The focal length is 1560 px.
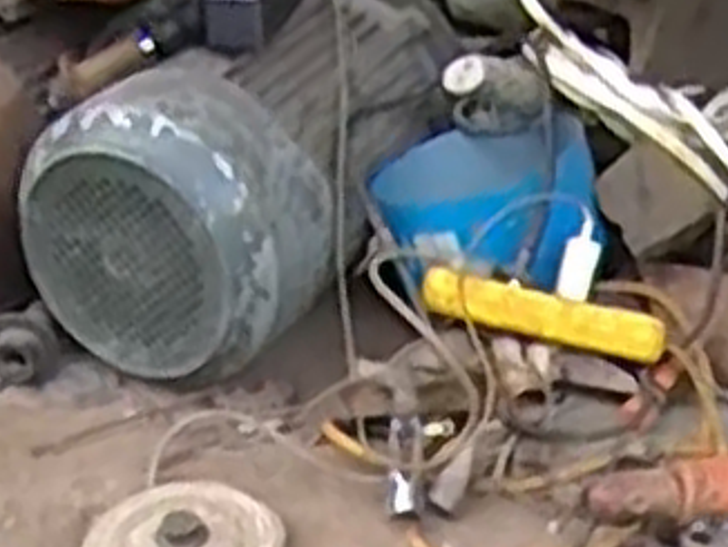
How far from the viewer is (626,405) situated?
1259 millimetres

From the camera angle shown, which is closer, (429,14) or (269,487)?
(269,487)

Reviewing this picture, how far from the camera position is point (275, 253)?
1.278 m

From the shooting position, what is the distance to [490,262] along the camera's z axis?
1281 mm

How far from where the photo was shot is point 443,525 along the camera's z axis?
1.176 m

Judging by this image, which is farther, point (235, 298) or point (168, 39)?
point (168, 39)

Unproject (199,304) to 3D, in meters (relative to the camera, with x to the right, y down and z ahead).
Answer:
(-0.136, 0.026, 1.302)

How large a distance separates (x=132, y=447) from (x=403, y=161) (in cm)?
39.3

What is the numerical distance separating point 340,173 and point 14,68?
32.8cm

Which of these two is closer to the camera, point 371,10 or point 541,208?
point 541,208

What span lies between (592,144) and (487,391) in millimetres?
326

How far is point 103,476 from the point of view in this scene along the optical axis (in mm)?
1278

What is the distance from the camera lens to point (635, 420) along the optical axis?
49.39 inches

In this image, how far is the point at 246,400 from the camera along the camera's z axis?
135.3 centimetres

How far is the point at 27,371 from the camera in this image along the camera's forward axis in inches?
55.66

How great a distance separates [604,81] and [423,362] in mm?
307

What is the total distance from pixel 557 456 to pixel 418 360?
0.146m

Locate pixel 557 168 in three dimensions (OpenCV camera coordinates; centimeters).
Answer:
(16.1, -8.7, 130.8)

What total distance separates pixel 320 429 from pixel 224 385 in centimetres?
12.4

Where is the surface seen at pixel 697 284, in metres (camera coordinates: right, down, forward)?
(0.292, 0.010, 1.362)

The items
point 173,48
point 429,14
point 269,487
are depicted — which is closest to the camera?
point 269,487

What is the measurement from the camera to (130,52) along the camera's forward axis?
56.37 inches

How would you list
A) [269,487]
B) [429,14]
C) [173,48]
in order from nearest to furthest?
[269,487] < [173,48] < [429,14]
